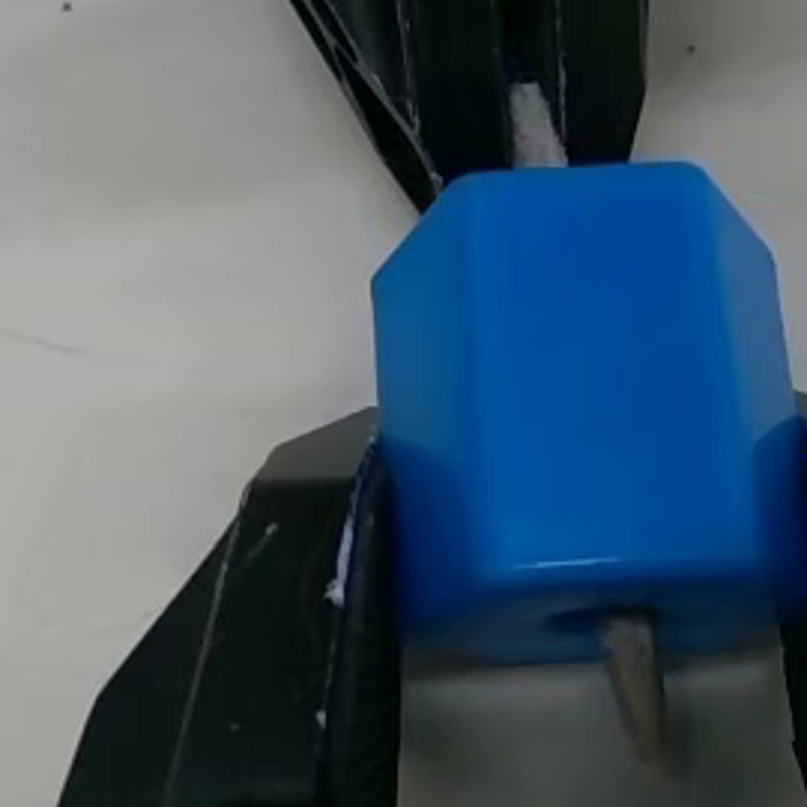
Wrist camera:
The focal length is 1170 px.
Please work out how wide the bright blue plastic block seen at (590, 416) is. Measure in cm. approx. 2.9 centimeters
Say the depth of the bright blue plastic block seen at (590, 416). Measure in cm. approx. 7.5 centimeters
